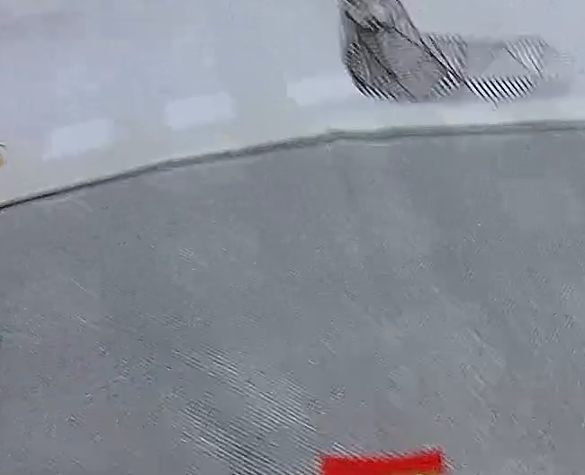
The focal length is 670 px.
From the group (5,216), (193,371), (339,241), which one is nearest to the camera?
(193,371)

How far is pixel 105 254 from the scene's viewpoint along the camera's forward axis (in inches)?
9.71

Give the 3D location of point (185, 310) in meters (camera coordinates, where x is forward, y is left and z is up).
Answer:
(0.216, 0.035, -0.023)

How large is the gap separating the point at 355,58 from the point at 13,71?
190 mm

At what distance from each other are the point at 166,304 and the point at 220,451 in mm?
64

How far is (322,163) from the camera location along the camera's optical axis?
0.280 metres

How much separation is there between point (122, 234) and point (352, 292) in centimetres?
9.7

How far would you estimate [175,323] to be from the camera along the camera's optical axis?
0.212m

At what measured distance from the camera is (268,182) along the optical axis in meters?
0.273

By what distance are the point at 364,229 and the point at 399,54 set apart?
0.141 m

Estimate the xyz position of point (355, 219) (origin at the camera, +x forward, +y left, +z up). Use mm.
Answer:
(246, -23, 6)

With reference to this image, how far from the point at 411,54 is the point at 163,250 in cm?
17.7

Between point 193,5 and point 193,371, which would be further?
point 193,5

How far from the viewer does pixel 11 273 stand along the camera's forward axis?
0.805ft

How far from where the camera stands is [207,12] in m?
0.360

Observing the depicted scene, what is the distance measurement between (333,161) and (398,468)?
153 millimetres

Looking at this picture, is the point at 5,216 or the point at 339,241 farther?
the point at 5,216

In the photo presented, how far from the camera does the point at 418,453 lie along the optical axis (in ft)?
0.527

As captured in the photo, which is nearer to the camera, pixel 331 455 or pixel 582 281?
pixel 331 455

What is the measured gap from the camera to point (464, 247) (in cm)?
22.8

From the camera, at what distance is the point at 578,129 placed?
11.46 inches

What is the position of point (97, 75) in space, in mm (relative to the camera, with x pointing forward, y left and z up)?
(349, 106, 90)

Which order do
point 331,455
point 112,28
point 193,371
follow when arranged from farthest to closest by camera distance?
point 112,28 → point 193,371 → point 331,455
